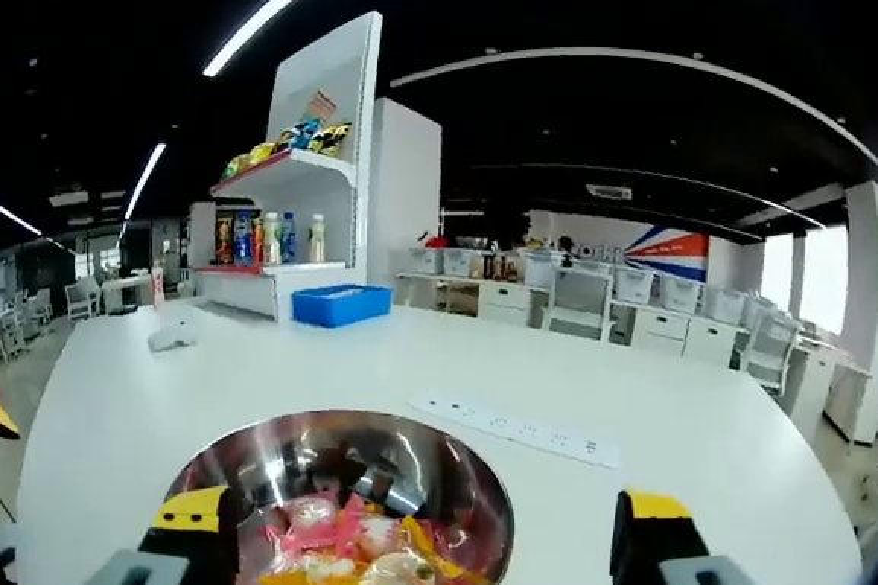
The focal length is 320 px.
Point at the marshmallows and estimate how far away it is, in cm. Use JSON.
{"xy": [356, 561], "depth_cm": 15.3}
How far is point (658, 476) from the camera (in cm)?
26.5
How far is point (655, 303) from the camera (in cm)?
171.3
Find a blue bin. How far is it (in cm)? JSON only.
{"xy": [341, 302], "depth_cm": 86.4}
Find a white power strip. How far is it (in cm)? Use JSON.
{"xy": [524, 428], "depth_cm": 38.9}
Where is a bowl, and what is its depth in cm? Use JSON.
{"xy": [219, 462], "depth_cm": 17.9}
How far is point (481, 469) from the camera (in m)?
0.183
